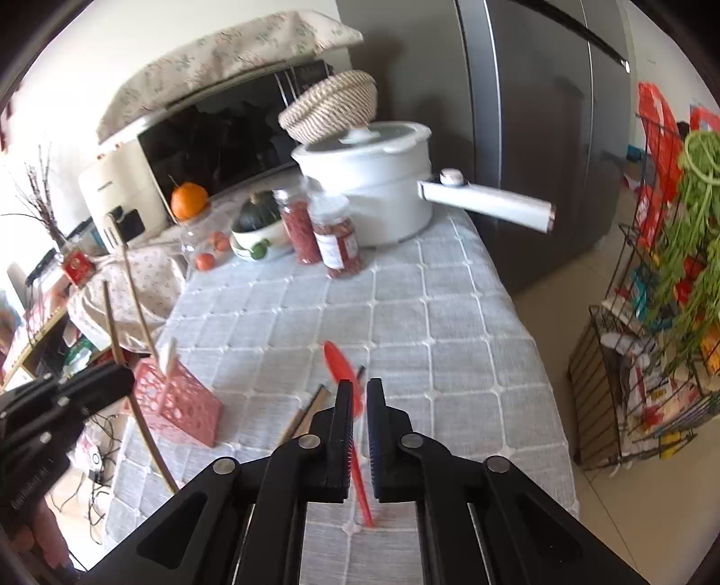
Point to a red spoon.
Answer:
(343, 367)

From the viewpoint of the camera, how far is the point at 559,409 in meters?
0.482

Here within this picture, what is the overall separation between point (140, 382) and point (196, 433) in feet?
0.306

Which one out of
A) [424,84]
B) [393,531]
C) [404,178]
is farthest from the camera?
[424,84]

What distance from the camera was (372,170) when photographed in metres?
0.349

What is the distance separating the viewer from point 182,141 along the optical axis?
1.342 ft

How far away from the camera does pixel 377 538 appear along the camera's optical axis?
185 mm

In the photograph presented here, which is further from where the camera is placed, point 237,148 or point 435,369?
point 237,148

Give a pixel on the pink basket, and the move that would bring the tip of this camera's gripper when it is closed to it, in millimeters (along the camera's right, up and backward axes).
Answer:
[178,407], offset (-192, -58, -102)

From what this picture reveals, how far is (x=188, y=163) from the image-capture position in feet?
1.470

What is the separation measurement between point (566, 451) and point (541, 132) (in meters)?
0.555

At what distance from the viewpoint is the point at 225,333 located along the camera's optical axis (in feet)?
1.294

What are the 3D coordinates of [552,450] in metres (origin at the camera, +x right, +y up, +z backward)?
(0.184, -0.129, -0.198)

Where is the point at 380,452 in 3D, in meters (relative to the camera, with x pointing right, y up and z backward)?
(0.006, -0.040, -0.076)

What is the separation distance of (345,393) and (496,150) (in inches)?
19.49

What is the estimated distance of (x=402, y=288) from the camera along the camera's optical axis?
387 mm

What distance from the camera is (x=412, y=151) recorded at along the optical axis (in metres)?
0.343

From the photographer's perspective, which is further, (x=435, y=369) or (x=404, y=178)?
(x=404, y=178)

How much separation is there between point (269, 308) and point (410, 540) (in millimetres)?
360
